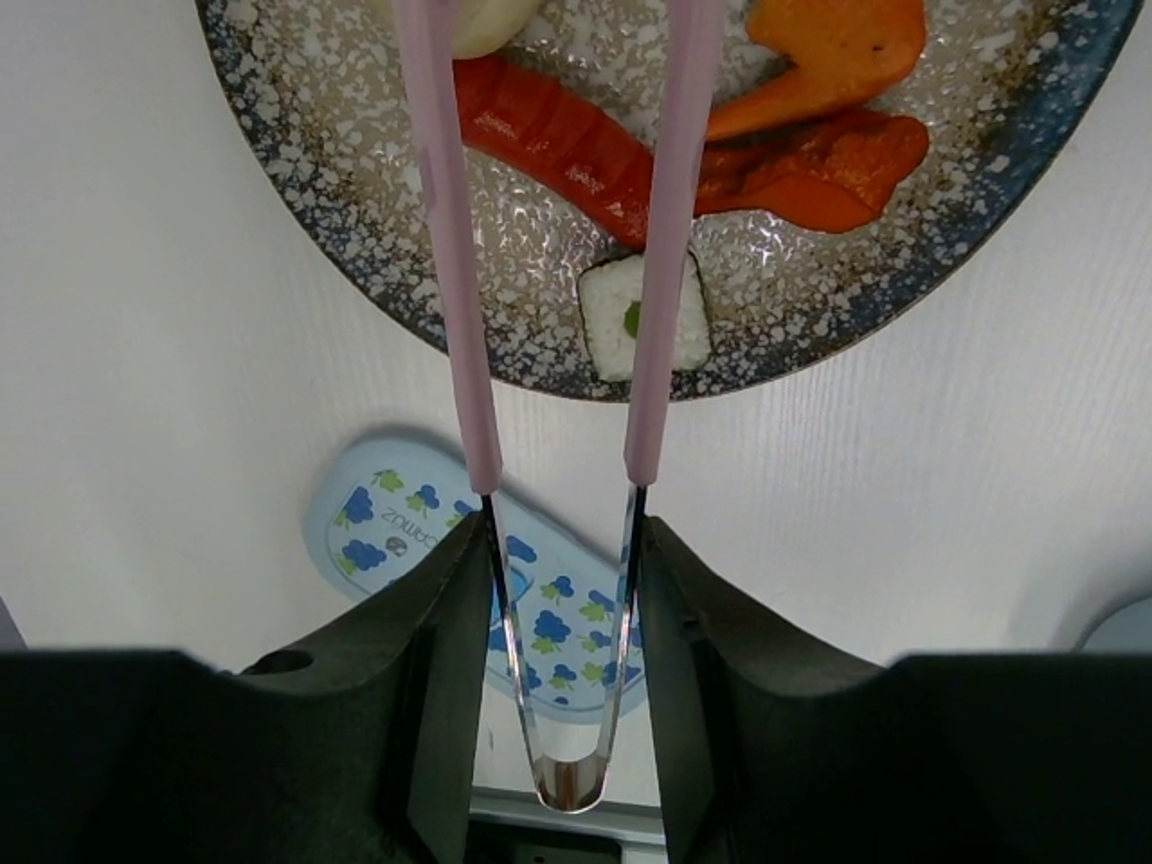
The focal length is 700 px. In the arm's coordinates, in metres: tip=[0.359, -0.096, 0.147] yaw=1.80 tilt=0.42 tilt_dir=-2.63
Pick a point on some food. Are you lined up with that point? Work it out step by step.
Food: pixel (609, 288)
Where the gripper would land: (609, 364)
Gap right in the picture: about -0.001 m
Gap up in the picture: about 0.025 m
Picture right, in the arm's axes = (cos(yaw), sin(yaw)) = (cos(1.80), sin(1.80)) = (-0.227, 0.974)
Picture up, in the arm's axes = (-sin(yaw), cos(yaw)) = (-0.974, -0.227)
Move = gap right * picture right + gap up * picture up = -0.001 * (-0.227, 0.974) + 0.025 * (-0.974, -0.227) = (-0.024, -0.007) m
Goal = tip + move = (0.359, -0.096) + (-0.024, -0.007) = (0.335, -0.103) m
Distance to move = sqrt((-0.024)^2 + (-0.007)^2) = 0.025 m
Lined up (within 0.02 m)? 0.025 >= 0.02, so no
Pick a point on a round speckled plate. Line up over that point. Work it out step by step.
Round speckled plate: pixel (1010, 72)
Where the gripper would land: (609, 364)
Gap right in the picture: about 0.114 m
Gap up in the picture: about 0.091 m
Picture right, in the arm's axes = (cos(yaw), sin(yaw)) = (cos(1.80), sin(1.80)) = (-0.227, 0.974)
Picture up, in the arm's axes = (-sin(yaw), cos(yaw)) = (-0.974, -0.227)
Move = gap right * picture right + gap up * picture up = 0.114 * (-0.227, 0.974) + 0.091 * (-0.974, -0.227) = (-0.115, 0.090) m
Goal = tip + move = (0.359, -0.096) + (-0.115, 0.090) = (0.244, -0.006) m
Distance to move = sqrt((-0.115)^2 + 0.090^2) = 0.146 m
Already lined up (within 0.02 m)? 0.146 >= 0.02, so no
